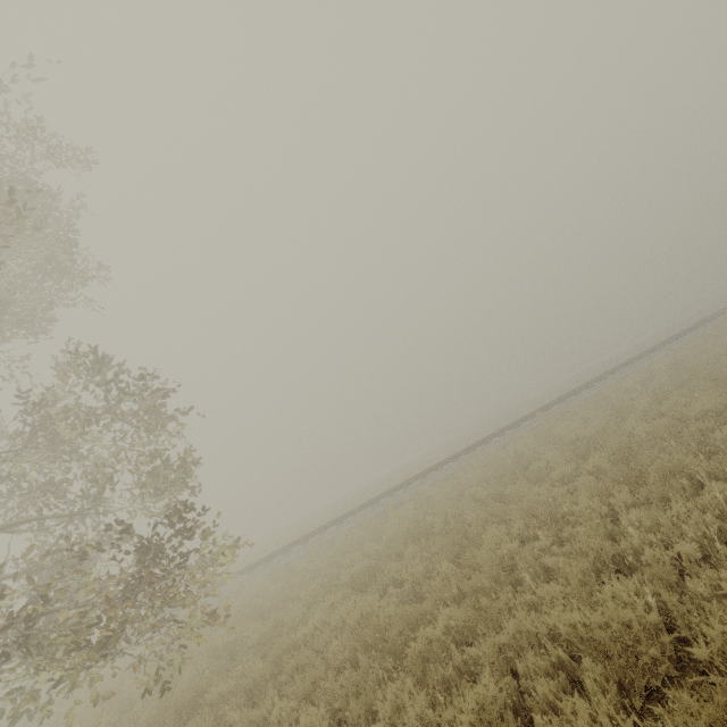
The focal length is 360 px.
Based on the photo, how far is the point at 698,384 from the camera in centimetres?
1132

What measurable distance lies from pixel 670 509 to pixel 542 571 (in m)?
2.26

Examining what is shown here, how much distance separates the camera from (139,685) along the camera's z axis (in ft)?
19.8

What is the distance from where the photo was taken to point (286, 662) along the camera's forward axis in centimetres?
663

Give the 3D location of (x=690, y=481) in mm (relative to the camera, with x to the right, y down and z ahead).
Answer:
(5710, 2056, 6355)

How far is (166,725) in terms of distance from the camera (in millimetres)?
7340

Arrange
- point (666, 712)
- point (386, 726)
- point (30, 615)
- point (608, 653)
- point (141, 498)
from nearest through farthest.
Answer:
point (666, 712) → point (608, 653) → point (386, 726) → point (30, 615) → point (141, 498)

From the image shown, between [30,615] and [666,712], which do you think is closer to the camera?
[666,712]

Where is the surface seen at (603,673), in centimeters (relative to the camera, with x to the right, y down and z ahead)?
(229, 295, 346)

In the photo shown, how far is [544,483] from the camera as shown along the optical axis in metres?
10.3

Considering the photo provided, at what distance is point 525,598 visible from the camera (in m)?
5.33

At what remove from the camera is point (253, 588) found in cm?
1568

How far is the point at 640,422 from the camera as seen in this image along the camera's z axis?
10.7 metres

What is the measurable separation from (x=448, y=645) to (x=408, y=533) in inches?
227

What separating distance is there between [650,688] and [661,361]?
68.7ft

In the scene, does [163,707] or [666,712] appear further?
[163,707]

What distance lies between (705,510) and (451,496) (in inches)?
369

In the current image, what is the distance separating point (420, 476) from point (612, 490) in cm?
1495

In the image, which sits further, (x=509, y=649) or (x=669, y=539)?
(x=669, y=539)

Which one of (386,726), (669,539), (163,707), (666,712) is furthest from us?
(163,707)

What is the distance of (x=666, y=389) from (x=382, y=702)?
14016mm

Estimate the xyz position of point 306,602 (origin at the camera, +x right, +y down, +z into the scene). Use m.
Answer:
(-1.70, 7.09, 10.77)
